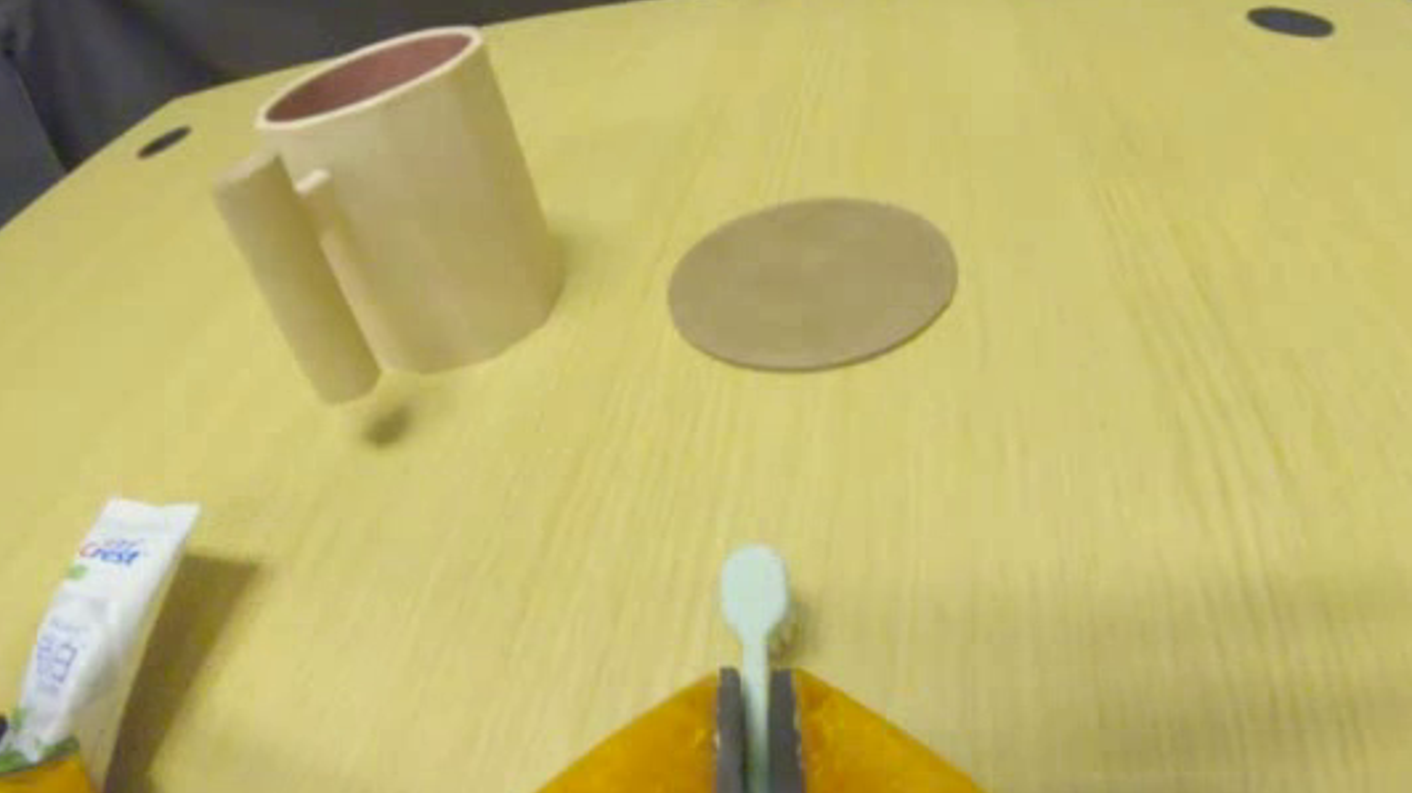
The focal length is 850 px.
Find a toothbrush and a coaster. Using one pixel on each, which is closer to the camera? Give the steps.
Toothbrush: at (752, 598), depth ≈ 14.9 cm
Coaster: at (813, 282), depth ≈ 26.4 cm
Comparison: 14.9 < 26.4
Closer: toothbrush
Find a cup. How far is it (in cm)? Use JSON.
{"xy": [402, 200], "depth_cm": 20.7}
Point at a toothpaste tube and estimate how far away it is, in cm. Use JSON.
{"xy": [102, 616], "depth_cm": 14.0}
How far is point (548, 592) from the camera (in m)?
0.18
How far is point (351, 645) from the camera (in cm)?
16.8
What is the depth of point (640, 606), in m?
0.17
